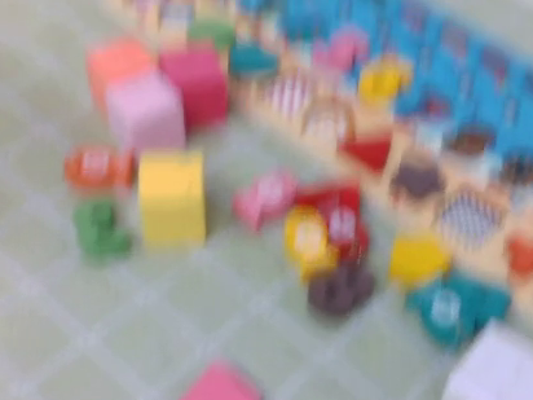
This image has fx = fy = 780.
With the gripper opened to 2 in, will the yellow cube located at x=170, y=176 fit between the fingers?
yes
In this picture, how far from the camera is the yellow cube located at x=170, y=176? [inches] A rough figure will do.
17 in
